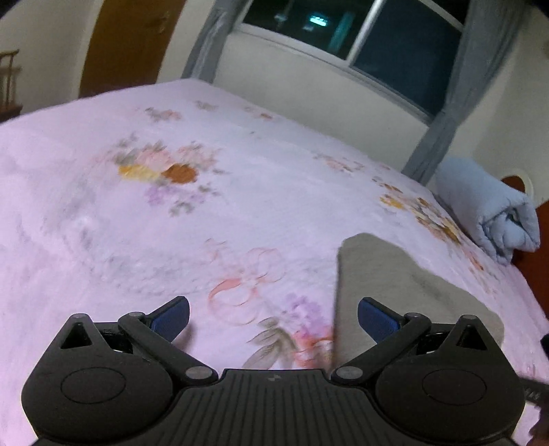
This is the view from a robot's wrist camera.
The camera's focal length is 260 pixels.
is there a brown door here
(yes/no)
yes
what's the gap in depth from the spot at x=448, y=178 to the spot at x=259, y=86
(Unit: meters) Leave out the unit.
0.50
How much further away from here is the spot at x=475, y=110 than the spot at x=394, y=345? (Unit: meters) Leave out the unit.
1.34
